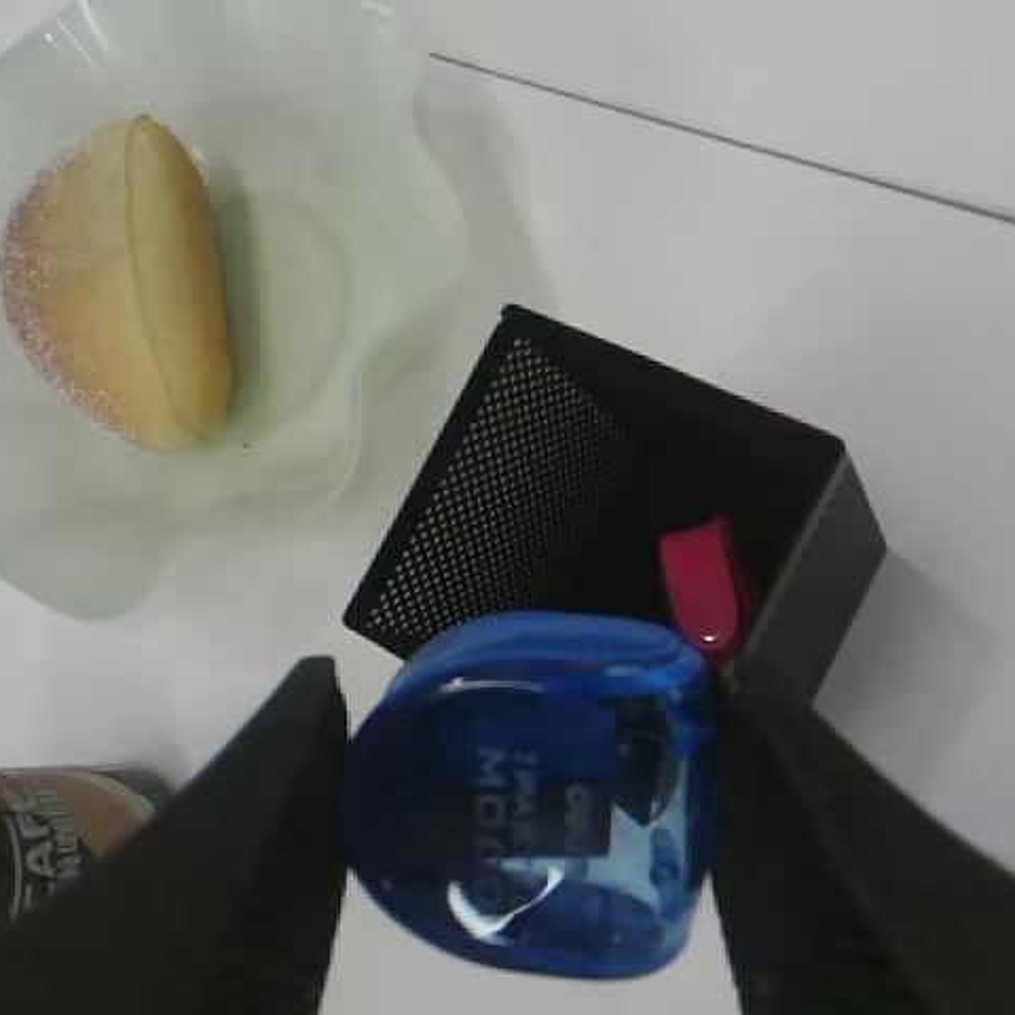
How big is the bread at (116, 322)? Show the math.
Physical size ≈ 10.0 cm
Opposite edges: (92, 136), (131, 438)
Size in the image = sqrt((131 - 92)^2 + (438 - 136)^2) = 305 px
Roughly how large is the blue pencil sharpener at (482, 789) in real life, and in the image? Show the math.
Physical size ≈ 3.6 cm
Opposite edges: (350, 780), (715, 806)
Size in the image = sqrt((715 - 350)^2 + (806 - 780)^2) = 366 px
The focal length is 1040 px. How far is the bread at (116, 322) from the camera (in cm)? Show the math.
Depth = focal length * physical size / size in the image = 1040 * 10.0 / 305 = 34.1 cm
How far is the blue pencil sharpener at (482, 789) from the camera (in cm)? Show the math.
Depth = focal length * physical size / size in the image = 1040 * 3.6 / 366 = 10.2 cm
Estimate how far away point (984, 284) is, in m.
0.28
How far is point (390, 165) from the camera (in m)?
0.33
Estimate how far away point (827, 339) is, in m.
0.29
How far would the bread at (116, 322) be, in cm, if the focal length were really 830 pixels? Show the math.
Depth = focal length * physical size / size in the image = 830 * 10.0 / 305 = 27.2 cm
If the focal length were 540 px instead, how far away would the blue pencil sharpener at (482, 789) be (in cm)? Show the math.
Depth = focal length * physical size / size in the image = 540 * 3.6 / 366 = 5.3 cm
